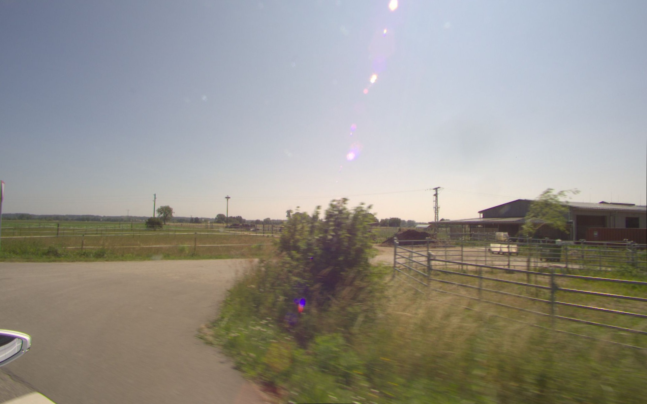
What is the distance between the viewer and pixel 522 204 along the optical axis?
176 ft

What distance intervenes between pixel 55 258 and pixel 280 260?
10.4 m

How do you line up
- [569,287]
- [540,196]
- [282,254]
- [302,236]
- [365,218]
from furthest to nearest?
[569,287]
[540,196]
[302,236]
[282,254]
[365,218]

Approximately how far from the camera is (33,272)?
29.9 ft

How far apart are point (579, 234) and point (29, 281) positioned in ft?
210

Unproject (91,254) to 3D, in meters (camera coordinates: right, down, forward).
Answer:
(-10.37, 1.98, 14.76)

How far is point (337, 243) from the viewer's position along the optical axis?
588cm

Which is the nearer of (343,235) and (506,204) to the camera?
(343,235)

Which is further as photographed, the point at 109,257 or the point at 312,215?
the point at 109,257

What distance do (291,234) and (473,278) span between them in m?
11.5

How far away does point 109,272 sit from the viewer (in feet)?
31.4

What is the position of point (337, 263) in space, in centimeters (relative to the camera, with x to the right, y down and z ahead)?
(24, 95, 588)

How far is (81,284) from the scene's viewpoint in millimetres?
7434

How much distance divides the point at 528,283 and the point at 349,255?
12.9 meters

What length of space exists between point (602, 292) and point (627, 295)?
88 cm

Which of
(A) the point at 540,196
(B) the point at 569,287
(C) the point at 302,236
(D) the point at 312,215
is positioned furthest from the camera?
(B) the point at 569,287

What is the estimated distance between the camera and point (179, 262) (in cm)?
1340

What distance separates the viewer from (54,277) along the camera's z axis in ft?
27.2

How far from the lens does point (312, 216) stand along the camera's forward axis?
232 inches

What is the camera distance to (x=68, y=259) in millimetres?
12358

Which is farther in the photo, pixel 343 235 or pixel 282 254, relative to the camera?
pixel 282 254

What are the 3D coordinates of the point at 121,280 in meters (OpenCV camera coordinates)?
(-5.04, 1.74, 8.24)

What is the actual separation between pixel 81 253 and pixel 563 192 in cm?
1988
